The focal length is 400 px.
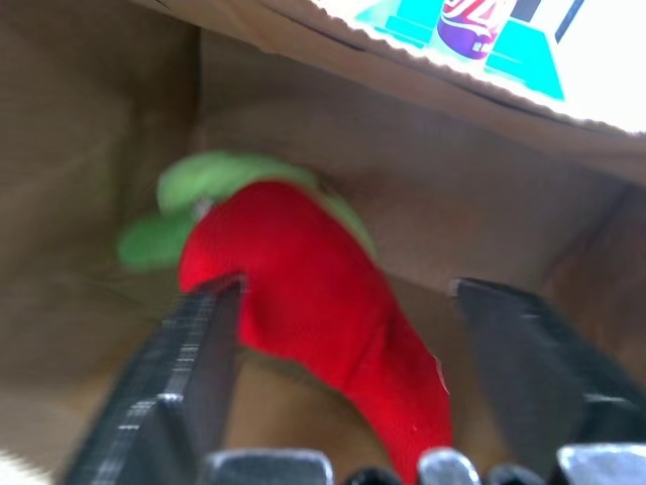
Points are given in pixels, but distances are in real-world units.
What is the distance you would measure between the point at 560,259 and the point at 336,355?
173 mm

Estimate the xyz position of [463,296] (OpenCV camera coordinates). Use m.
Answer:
(0.038, 0.014, 0.105)

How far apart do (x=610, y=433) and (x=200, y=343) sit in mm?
67

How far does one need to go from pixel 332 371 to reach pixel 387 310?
26mm

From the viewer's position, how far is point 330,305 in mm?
127

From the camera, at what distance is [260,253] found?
0.422 ft

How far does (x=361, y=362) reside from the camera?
0.127m

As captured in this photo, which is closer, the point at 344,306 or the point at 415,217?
the point at 344,306

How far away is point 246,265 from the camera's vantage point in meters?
0.127

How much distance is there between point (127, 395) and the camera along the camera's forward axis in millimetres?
61

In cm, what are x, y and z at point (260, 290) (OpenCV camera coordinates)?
(-1.8, 1.5, 12.5)

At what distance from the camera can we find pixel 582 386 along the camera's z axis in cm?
6.2

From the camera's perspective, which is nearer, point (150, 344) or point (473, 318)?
point (150, 344)

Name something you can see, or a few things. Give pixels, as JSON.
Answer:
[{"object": "lime-green rounded plush toy", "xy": [167, 237]}]

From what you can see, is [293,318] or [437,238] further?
[437,238]

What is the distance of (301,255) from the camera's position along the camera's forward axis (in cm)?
13.1

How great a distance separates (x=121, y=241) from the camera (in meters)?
0.211

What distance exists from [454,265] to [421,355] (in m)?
0.127
